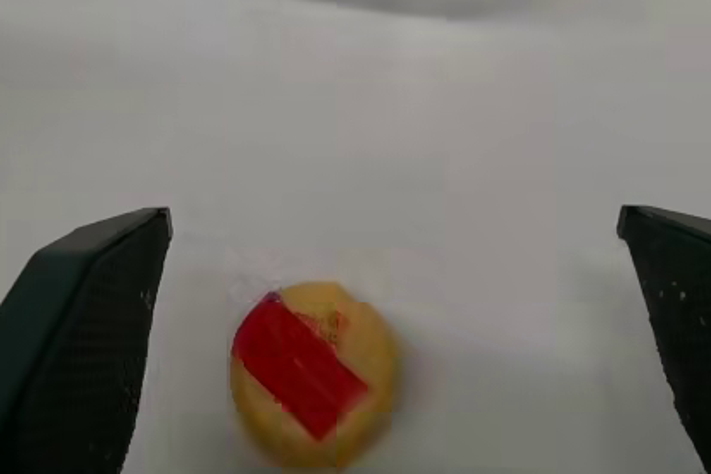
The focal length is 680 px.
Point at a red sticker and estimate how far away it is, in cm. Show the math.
Location: (299, 370)
Edges: (248, 317), (344, 413)
Apparent span = √((344 − 248)² + (413 − 317)²) = 136 px
Actual span ≈ 2.1 cm
Distance from the camera = focal length × actual span / apparent span = 680 × 2.1 / 136 = 10.5 cm
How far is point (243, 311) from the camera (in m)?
0.111
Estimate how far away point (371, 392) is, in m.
0.101
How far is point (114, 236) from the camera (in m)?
0.082
